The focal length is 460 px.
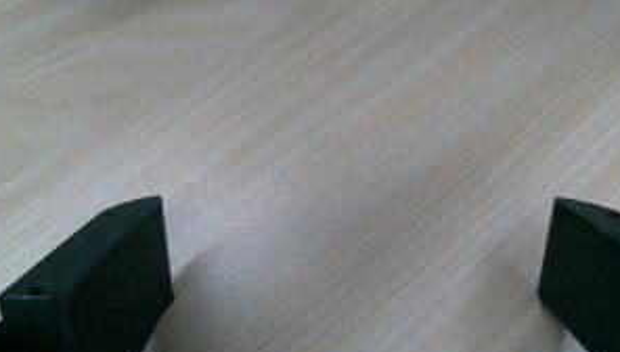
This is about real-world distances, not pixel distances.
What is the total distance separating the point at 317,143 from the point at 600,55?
0.121 meters

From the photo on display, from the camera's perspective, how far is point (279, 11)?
0.197 m

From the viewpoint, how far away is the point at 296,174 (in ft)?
0.506

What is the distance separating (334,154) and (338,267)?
41 mm

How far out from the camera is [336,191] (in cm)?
15.0

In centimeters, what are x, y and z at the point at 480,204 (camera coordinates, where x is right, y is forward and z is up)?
(5.6, 14.7, -0.9)

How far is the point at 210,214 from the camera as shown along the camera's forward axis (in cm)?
14.7

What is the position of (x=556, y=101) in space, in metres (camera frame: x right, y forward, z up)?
(0.092, 0.169, 0.028)

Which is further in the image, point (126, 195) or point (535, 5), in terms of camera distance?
point (535, 5)

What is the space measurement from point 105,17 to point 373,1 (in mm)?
115

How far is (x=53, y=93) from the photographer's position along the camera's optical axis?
0.176m

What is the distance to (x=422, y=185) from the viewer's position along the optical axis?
0.151 metres

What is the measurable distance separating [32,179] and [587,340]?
0.168 m

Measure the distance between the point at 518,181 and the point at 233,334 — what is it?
0.104m

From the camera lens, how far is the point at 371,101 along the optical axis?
0.171 metres

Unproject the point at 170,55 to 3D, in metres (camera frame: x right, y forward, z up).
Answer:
(-0.055, 0.185, 0.048)

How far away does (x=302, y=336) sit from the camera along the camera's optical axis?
0.126 meters

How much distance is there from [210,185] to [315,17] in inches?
3.50

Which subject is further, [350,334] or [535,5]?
[535,5]

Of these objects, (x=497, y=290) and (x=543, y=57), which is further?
(x=543, y=57)

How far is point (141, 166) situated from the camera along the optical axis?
0.515 feet
